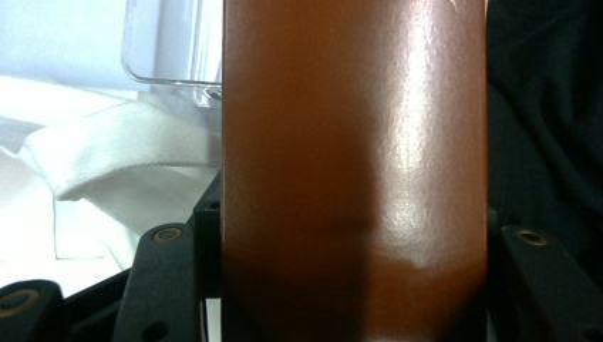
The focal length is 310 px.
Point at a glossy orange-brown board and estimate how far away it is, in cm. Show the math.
Position in the image: (354, 133)
Opposite edges: (223, 170), (485, 170)
Span in pixels = 485 - 223 = 262 px
Physical span: about 5.7 cm
Depth = focal length * physical span / span in pixels = 310 * 5.7 / 262 = 6.7 cm
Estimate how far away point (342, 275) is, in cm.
6.7
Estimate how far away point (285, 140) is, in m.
0.07
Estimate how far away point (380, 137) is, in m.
0.07
